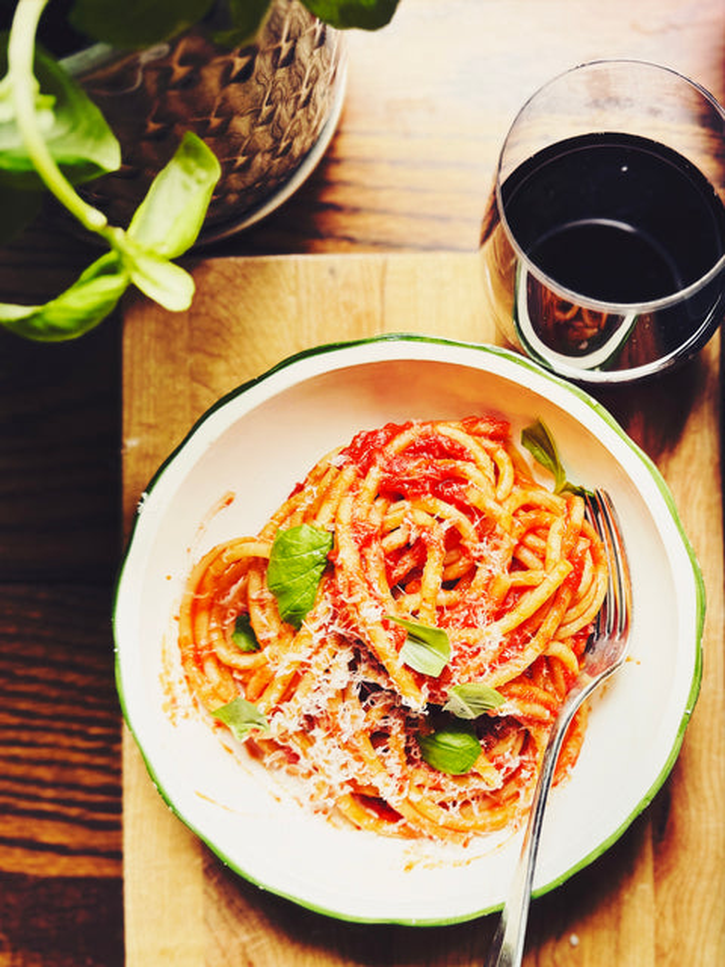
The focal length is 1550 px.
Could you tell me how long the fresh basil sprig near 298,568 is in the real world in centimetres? Approximately 3.6 cm.
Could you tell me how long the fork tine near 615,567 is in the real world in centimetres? Approximately 5.5 cm.
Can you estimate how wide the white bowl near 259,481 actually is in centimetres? Approximately 21.8 cm.
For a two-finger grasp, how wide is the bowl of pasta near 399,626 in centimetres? Approximately 21.7 cm.
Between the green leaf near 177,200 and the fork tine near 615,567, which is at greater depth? The fork tine.
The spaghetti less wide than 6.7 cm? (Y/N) N.
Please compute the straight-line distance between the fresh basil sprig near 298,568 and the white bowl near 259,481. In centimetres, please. Approximately 5.0 cm.
